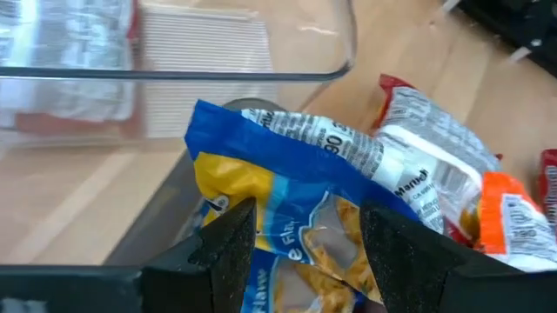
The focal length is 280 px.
> How far to the side of the end effector does the orange-edged packet @ x=517, y=234 lie?
5.9 inches to the right
> What's the approach-axis offset to the orange-edged packet @ x=517, y=234 from the fingertips?
~2.5 inches
> Which way, up or down in its own camera frame, should the end effector shift to point directly at the orange-edged packet @ x=517, y=234?
Down
